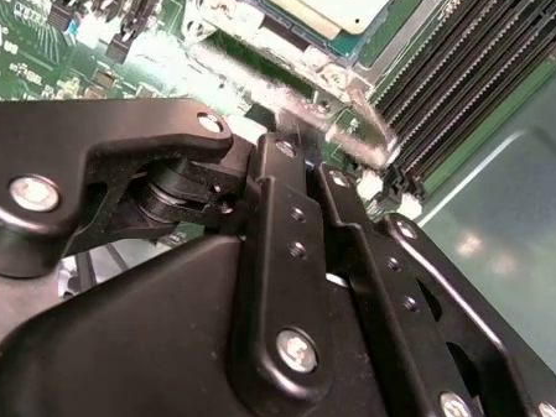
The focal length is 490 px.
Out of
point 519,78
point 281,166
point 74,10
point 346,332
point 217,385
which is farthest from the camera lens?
point 519,78

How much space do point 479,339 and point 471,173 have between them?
10.9 cm

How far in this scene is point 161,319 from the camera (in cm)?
7.0

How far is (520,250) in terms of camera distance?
0.164 m

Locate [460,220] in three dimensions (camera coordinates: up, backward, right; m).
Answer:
(-0.005, -0.197, 0.071)

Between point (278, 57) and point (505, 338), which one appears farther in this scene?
point (278, 57)

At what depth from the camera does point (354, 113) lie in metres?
0.191

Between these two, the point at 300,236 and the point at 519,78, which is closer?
the point at 300,236

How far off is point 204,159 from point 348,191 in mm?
41

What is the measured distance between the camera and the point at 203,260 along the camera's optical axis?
8.5cm

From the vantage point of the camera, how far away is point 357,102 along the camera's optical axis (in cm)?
18.8

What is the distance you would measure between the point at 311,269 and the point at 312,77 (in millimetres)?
107

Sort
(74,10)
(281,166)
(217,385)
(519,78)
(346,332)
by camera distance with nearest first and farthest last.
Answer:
1. (217,385)
2. (346,332)
3. (281,166)
4. (74,10)
5. (519,78)

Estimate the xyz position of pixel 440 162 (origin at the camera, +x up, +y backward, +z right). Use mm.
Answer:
(18, -203, 65)

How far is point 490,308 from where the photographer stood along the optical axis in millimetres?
117

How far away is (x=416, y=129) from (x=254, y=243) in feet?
0.412

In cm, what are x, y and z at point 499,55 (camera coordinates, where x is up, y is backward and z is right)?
(5.4, -17.9, 7.8)

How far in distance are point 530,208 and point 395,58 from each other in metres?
0.069

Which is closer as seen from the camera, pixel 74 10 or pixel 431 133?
pixel 74 10

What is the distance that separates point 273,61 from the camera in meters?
0.178

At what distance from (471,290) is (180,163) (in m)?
0.075

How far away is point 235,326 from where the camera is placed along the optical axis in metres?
0.075

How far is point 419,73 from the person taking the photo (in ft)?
0.601
